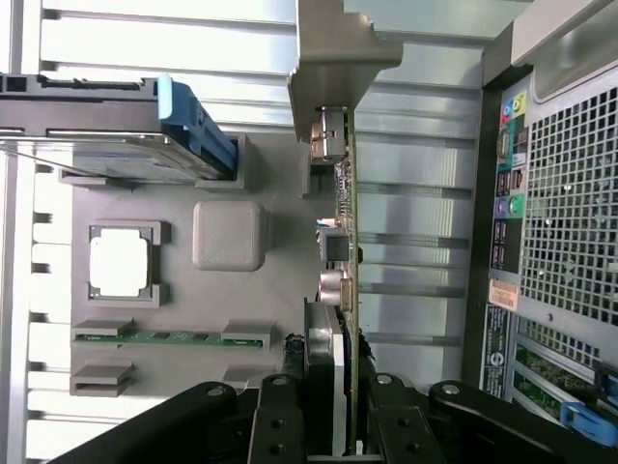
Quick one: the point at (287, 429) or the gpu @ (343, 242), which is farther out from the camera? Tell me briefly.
That's the gpu @ (343, 242).
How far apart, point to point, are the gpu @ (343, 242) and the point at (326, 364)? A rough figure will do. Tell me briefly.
approx 40 mm
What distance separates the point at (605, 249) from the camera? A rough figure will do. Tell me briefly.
It's roughly 176 mm from the lens.
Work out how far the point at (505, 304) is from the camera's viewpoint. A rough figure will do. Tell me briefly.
Maybe 260 mm.
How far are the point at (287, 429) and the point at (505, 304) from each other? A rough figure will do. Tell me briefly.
It comes to 227 mm.
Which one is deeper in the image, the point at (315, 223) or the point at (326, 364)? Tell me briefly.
The point at (315, 223) is further away.
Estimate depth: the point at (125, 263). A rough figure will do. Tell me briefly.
It's about 279 mm away.
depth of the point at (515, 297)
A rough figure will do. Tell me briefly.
249 mm or so.
